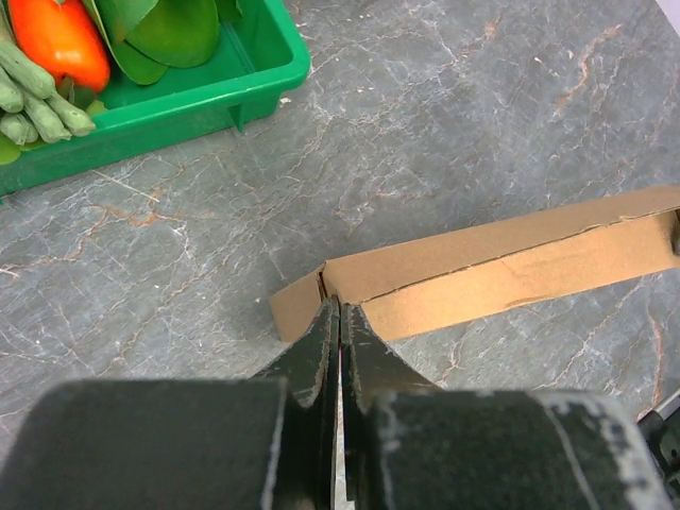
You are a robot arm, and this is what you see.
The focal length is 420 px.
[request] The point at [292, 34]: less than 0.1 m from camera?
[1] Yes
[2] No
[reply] [2]
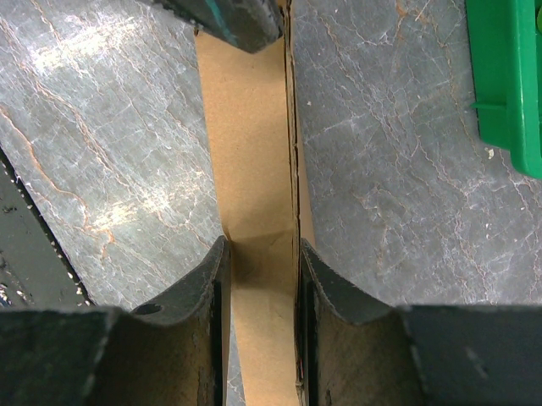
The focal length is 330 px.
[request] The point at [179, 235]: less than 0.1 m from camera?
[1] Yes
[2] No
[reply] [2]
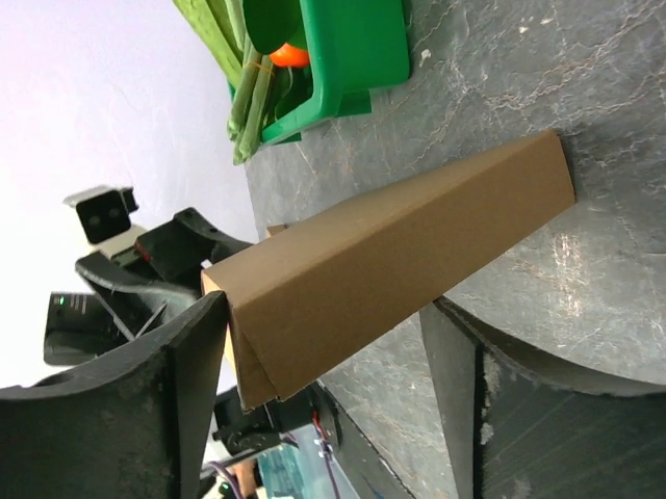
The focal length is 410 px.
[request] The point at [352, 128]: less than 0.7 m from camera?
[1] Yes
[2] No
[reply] [1]
